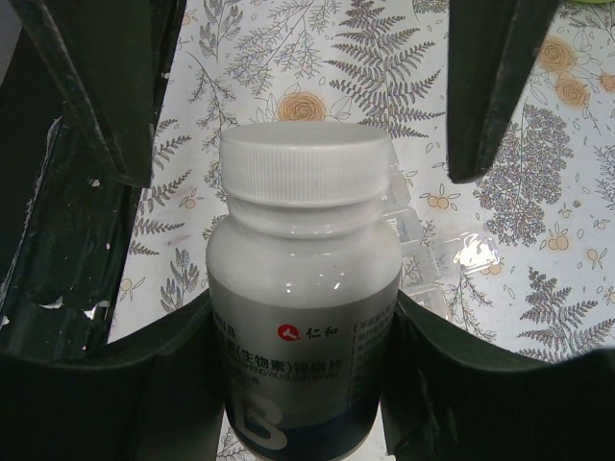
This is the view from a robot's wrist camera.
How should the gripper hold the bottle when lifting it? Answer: Grip it firmly around the sides of its body and keep it upright, without squeezing hard enough to dent it.
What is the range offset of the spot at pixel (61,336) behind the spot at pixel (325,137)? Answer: roughly 6.9 inches
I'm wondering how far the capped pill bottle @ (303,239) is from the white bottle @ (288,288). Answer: roughly 0.4 inches
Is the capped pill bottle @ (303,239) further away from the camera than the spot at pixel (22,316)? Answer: no
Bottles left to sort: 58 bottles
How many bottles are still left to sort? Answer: There are 58 bottles left to sort.
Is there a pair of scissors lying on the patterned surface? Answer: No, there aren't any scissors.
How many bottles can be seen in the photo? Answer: There is one bottle in the photo.
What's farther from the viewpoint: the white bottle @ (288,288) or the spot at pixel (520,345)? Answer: the spot at pixel (520,345)
